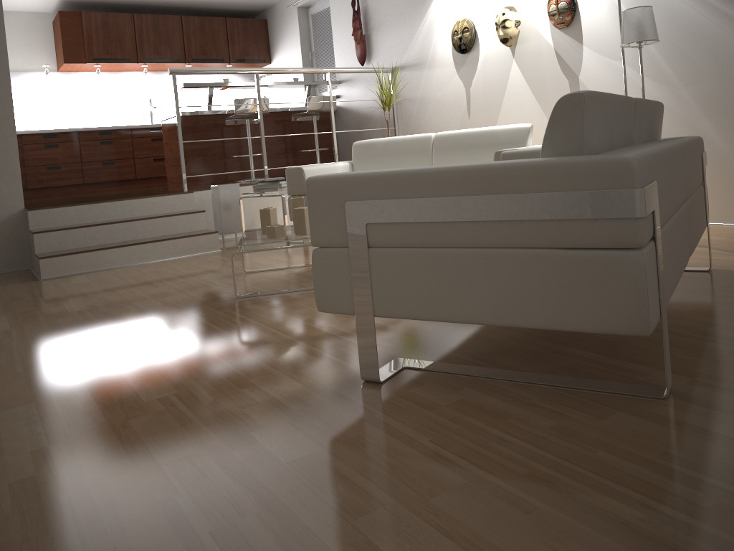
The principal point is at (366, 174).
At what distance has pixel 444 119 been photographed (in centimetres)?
594

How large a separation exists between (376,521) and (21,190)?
4.47 metres

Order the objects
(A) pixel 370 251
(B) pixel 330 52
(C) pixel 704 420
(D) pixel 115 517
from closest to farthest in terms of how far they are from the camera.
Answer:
(D) pixel 115 517 < (C) pixel 704 420 < (A) pixel 370 251 < (B) pixel 330 52

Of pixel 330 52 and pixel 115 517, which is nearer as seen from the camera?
pixel 115 517

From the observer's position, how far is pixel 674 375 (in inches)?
62.5

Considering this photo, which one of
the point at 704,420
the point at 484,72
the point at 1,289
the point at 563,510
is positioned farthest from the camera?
the point at 484,72

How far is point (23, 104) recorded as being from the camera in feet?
25.8

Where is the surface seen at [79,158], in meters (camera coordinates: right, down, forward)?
(-3.49, -0.20, 7.63)

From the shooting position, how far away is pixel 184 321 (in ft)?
8.58

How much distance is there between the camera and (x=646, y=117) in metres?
2.34

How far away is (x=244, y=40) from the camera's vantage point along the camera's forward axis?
28.9 feet

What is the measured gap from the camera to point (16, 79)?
25.7ft

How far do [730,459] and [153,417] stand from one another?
1.31m

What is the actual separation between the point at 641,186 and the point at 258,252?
343 centimetres

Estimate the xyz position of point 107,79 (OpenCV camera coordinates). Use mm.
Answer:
(-3472, -1272, 8411)

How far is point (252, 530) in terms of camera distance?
1.08m

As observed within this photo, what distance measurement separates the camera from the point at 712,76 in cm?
381

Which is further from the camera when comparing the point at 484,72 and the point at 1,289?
the point at 484,72

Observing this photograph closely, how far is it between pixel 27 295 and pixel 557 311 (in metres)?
3.21

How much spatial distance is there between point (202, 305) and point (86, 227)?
79.2 inches

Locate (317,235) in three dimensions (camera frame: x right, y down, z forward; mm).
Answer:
(-139, 172, 1782)

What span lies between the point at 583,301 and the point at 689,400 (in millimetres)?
347

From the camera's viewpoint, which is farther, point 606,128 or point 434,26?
point 434,26
